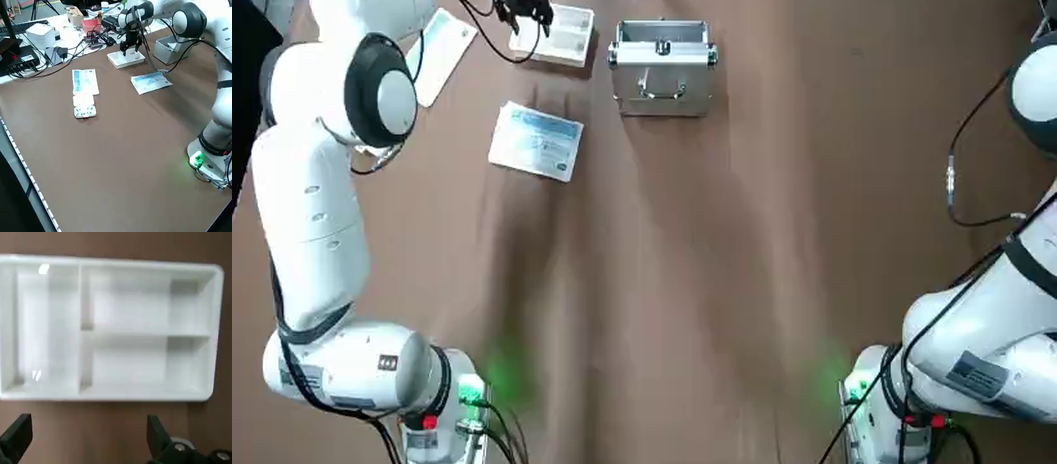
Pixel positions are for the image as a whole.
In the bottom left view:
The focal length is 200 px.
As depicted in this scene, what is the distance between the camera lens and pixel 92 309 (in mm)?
232

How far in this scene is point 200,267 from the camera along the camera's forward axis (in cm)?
21.2

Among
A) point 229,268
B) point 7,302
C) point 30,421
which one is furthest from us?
point 229,268

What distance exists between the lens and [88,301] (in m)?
0.230

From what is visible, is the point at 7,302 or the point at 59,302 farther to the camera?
the point at 59,302

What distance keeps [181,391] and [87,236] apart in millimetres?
209

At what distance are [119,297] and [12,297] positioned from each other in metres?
0.121

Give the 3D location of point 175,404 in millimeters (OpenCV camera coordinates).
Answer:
(76, 72, 257)

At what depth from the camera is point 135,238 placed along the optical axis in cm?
23.3

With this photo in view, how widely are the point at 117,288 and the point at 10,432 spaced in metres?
0.183

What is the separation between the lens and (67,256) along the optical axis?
0.224 m

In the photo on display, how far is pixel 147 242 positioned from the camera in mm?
235

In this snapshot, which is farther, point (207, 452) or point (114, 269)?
point (207, 452)

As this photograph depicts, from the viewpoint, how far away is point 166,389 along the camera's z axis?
0.239m

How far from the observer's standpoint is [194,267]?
0.696 feet

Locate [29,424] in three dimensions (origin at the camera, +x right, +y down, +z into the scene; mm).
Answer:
(-61, 54, 133)

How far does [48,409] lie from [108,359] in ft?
0.317
